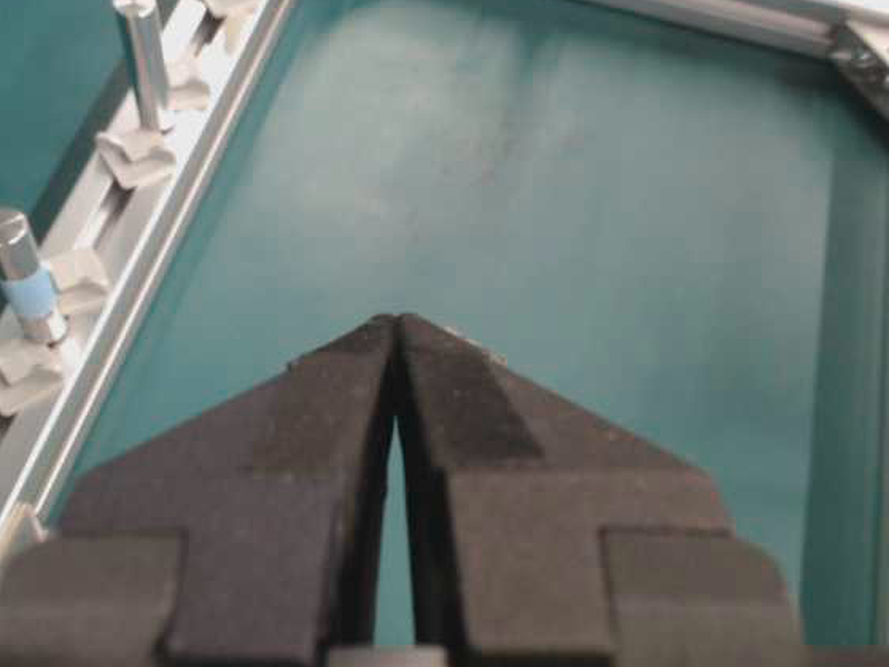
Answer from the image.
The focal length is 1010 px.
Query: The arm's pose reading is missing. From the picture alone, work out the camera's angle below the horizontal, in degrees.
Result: ~60°
